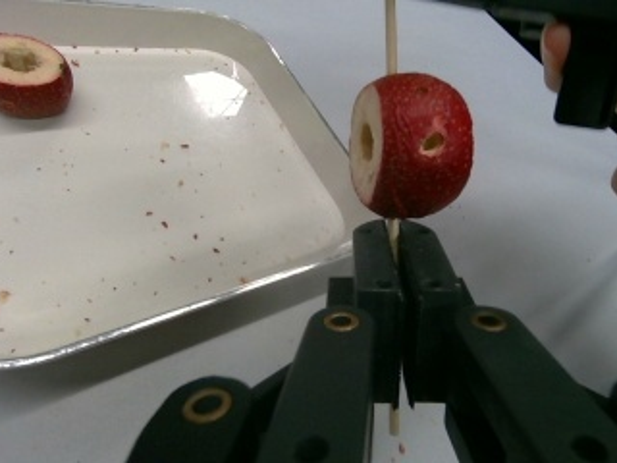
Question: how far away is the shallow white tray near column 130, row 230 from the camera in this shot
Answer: About 5.8 inches

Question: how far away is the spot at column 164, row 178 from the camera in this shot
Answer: About 6.5 inches

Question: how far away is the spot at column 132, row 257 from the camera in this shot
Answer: About 5.6 inches

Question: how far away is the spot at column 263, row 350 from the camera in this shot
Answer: About 5.5 inches

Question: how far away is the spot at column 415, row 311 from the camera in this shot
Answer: About 2.9 inches

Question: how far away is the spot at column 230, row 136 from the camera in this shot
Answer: About 7.5 inches

